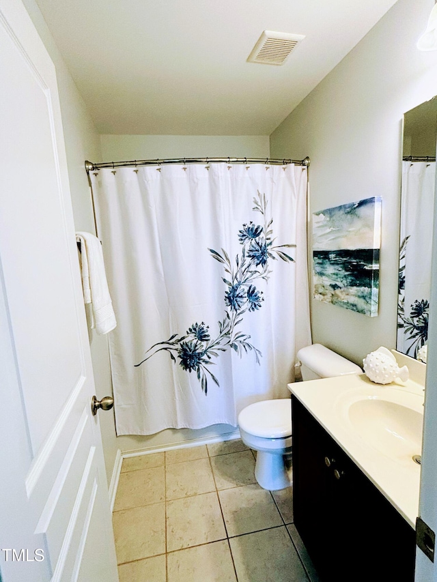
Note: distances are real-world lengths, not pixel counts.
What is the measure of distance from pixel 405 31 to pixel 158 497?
2.66 m

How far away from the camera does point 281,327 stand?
2.05 m

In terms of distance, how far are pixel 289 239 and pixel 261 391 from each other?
114 centimetres

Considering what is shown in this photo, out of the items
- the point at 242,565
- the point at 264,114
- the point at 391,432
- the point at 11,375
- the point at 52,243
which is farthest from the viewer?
the point at 264,114

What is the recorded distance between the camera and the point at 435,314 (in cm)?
42

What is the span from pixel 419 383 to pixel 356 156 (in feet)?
3.82

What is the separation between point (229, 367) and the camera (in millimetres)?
2006

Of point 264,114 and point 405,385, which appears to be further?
point 264,114

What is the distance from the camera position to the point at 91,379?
1.00 m

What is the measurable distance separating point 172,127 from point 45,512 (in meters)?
2.43

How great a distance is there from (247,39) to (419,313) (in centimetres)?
150

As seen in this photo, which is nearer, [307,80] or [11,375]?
[11,375]

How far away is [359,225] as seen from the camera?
1.45 meters

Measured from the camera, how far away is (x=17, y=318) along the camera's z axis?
0.50 meters

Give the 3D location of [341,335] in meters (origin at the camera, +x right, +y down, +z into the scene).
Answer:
(0.77, 0.28, 1.71)

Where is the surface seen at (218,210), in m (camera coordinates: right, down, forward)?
(0.00, -0.54, 1.84)

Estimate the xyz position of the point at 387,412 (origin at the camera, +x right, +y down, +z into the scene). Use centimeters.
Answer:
(69, 50, 112)

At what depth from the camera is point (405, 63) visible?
114cm

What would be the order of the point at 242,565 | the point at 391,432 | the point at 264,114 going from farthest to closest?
the point at 264,114, the point at 242,565, the point at 391,432

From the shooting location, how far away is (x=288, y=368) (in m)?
2.10

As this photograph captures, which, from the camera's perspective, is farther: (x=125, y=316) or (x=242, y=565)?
(x=125, y=316)

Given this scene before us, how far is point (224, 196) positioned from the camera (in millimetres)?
1845

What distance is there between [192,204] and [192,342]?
95cm
